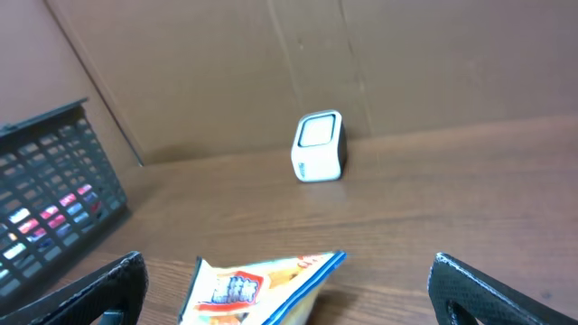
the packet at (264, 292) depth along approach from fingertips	14 cm
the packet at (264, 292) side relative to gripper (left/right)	left
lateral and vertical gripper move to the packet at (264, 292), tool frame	2 cm left, then 17 cm down
